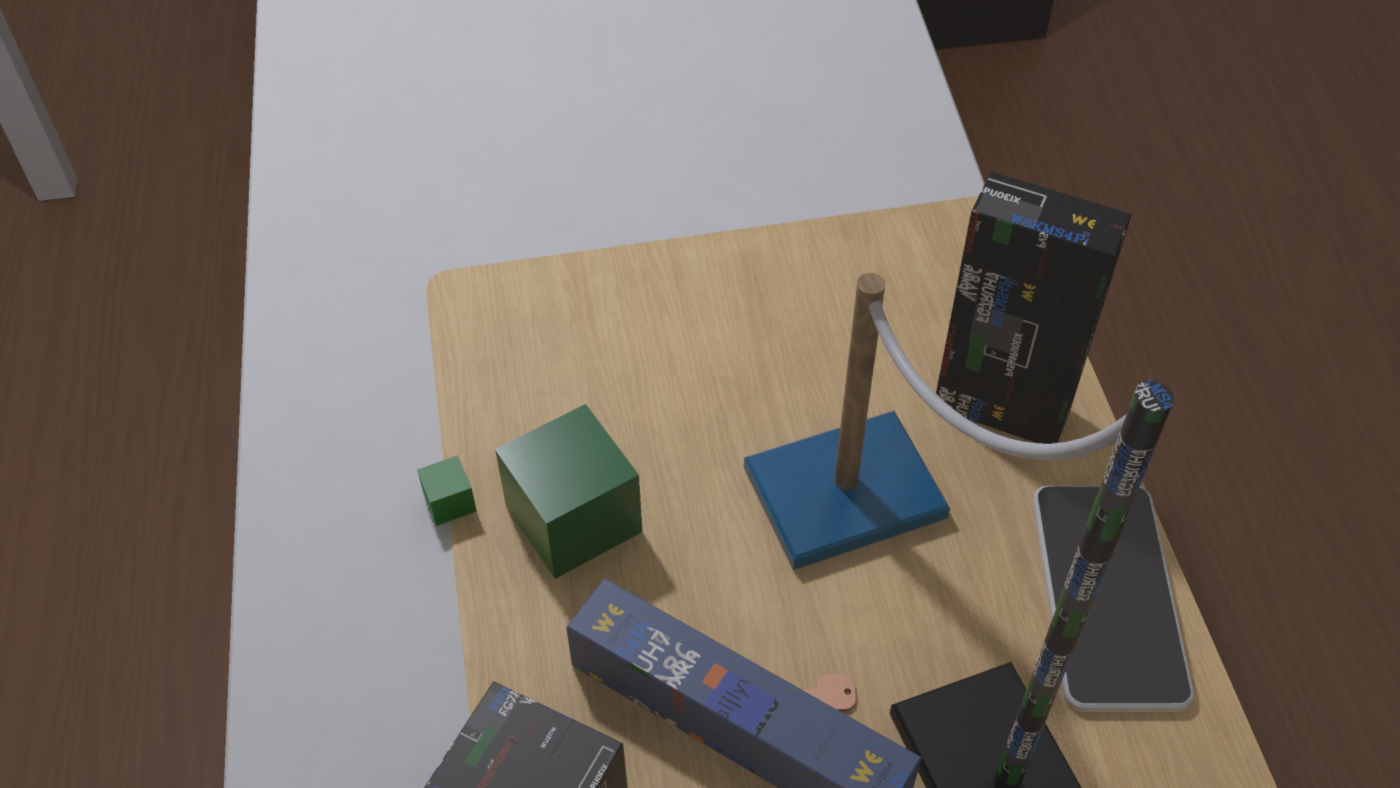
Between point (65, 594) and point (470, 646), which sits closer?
point (470, 646)

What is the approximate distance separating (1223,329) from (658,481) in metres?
1.364

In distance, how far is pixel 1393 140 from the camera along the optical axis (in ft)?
7.569

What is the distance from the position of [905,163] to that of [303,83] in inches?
18.26

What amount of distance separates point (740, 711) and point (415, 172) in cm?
50.8

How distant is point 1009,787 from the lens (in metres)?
0.796

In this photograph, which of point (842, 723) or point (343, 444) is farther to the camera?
point (343, 444)

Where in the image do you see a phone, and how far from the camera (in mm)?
(1124,612), 879 mm

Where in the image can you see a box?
(1027, 306)

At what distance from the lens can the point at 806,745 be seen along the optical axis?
31.04 inches

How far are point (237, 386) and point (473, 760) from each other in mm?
1375

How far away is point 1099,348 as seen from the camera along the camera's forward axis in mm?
2063

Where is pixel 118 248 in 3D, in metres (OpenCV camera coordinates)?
(-0.831, -0.208, 2.182)

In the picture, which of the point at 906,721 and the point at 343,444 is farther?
the point at 343,444

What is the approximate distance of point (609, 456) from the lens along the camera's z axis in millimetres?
883

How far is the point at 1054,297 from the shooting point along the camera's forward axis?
33.81 inches

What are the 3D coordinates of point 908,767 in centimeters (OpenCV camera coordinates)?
(10.7, 19.1, 78.1)

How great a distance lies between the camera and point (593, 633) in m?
0.829

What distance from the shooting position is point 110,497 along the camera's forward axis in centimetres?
192.2
